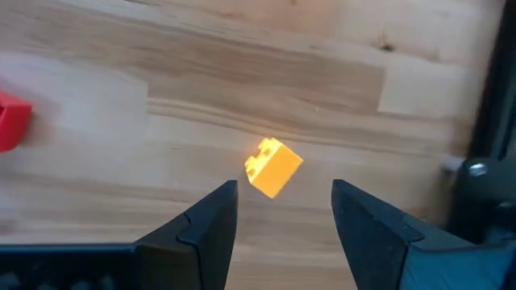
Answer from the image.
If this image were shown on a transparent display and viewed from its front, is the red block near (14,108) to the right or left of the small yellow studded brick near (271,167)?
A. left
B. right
A
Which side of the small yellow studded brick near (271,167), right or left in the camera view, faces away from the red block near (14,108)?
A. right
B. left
A
